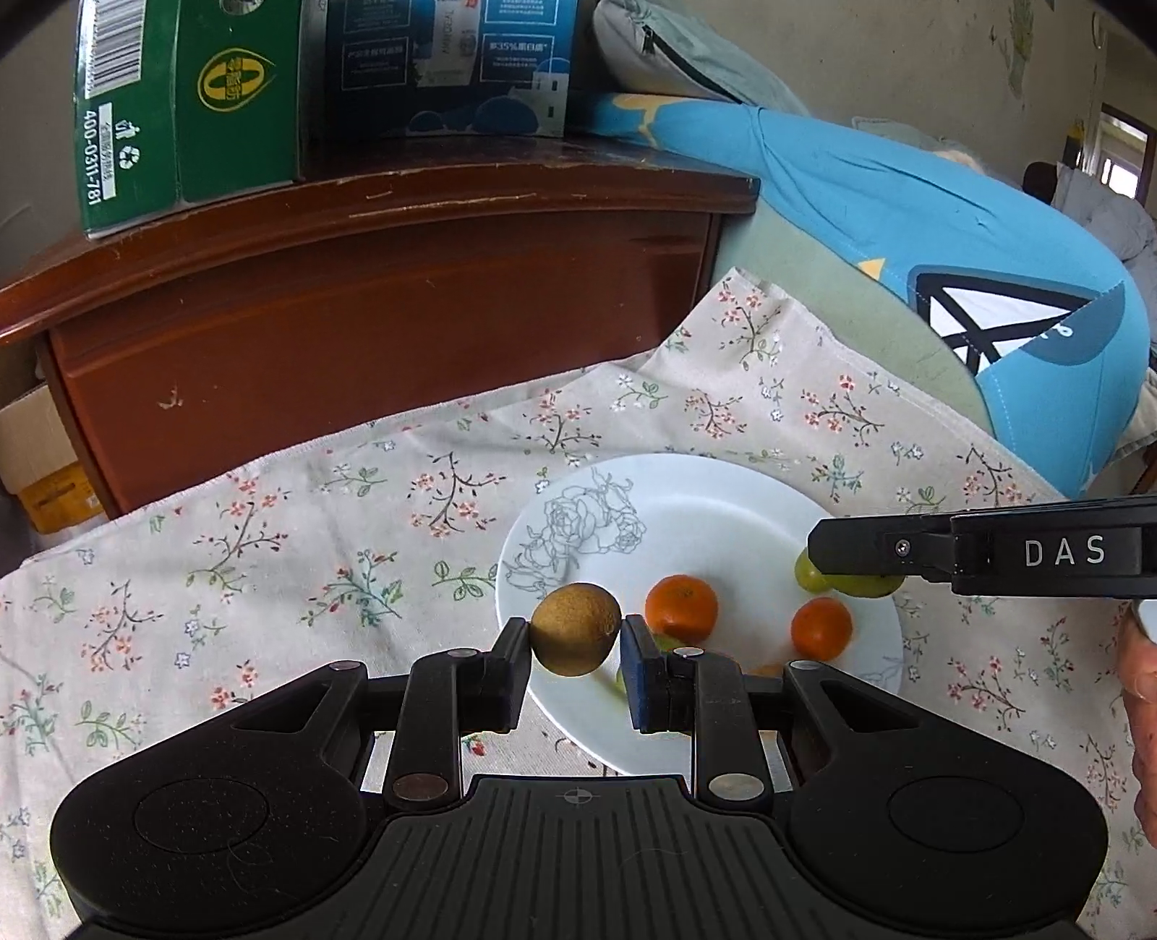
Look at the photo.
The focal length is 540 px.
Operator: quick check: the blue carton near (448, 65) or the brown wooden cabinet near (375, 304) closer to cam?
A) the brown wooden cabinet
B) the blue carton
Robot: A) the brown wooden cabinet
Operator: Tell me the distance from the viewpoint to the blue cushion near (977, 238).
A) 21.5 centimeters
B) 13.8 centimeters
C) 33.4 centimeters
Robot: A) 21.5 centimeters
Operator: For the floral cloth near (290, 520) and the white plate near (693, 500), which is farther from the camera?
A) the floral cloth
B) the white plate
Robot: B) the white plate
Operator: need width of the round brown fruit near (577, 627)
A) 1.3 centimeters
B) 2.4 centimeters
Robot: B) 2.4 centimeters
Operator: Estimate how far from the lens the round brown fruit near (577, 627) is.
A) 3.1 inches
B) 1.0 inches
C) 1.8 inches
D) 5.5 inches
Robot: D) 5.5 inches
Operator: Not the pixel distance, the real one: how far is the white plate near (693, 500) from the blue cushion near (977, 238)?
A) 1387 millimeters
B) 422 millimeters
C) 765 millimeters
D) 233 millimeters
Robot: D) 233 millimeters
